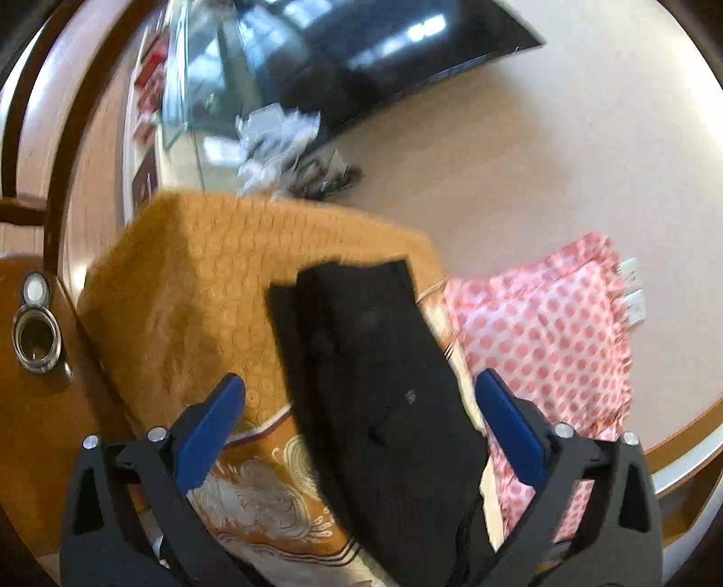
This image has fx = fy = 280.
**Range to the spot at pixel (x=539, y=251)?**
57.5 centimetres.

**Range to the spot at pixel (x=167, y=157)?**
51.7 centimetres.

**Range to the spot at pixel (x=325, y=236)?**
24.2 centimetres.

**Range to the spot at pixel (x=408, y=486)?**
16.5 centimetres.

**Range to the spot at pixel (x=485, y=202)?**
61.6 centimetres.

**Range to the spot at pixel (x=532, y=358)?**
50.0 centimetres.

